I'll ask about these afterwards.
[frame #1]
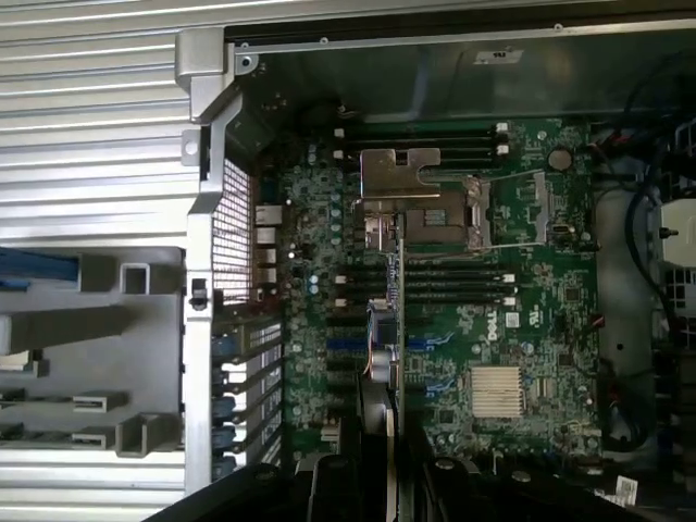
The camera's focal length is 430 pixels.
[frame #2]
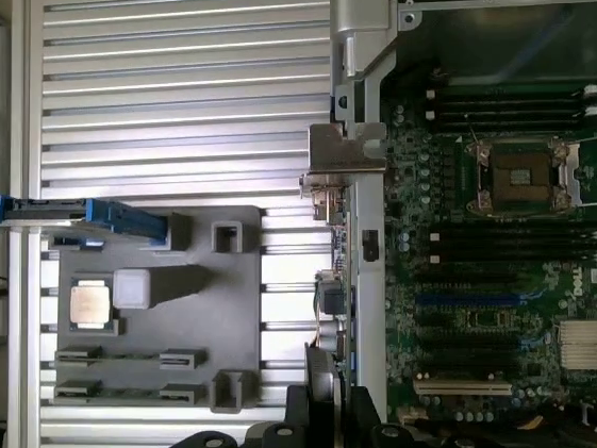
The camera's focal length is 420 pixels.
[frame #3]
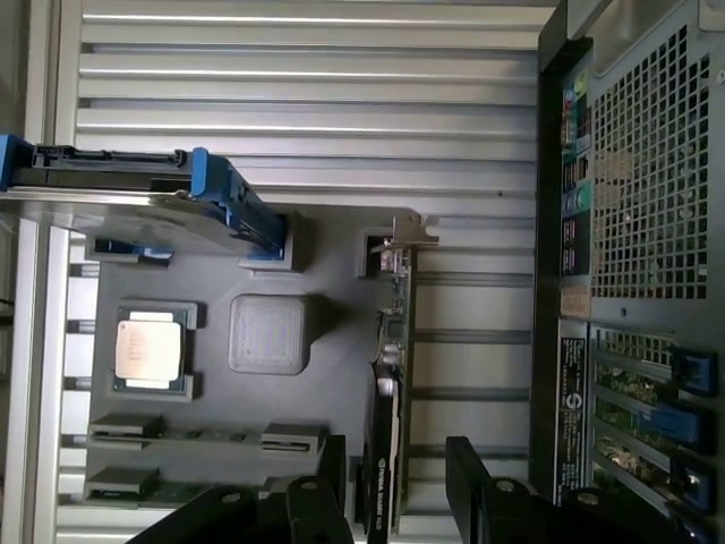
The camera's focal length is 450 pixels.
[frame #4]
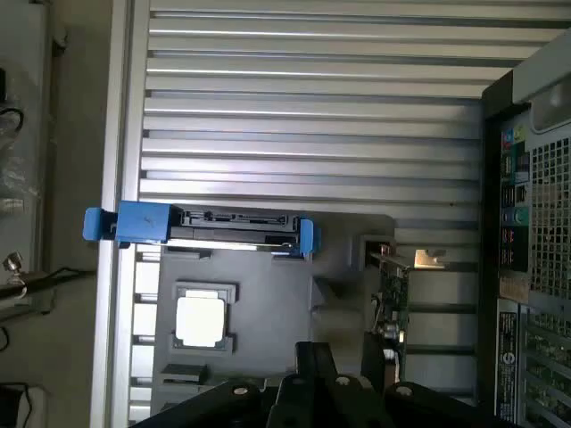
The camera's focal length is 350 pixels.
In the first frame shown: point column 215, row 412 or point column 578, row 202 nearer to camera Point column 215, row 412 is closer.
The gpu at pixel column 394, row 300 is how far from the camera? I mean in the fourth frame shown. Depth: 26.9 cm.
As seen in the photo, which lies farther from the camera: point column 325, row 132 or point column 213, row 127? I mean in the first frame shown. Point column 325, row 132 is further.
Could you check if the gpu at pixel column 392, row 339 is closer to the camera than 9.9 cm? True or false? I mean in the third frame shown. False.
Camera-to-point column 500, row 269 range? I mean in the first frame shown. Close to 38.9 cm.
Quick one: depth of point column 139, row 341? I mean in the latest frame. Around 33.6 cm.
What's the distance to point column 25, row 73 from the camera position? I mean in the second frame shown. Somewhere near 47.9 cm.
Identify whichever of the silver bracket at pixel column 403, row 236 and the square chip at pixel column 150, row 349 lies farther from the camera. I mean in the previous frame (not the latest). The square chip is the farther one.
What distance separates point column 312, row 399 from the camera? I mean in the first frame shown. About 40.2 cm.
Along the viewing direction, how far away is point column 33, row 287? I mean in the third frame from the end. About 45.4 cm from the camera.
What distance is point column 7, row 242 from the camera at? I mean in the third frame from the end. Maybe 123.1 cm.
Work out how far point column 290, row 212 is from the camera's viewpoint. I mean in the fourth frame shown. Point column 290, row 212 sits about 33.3 cm away.
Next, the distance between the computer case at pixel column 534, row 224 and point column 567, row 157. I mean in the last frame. It comes to 5.6 cm.
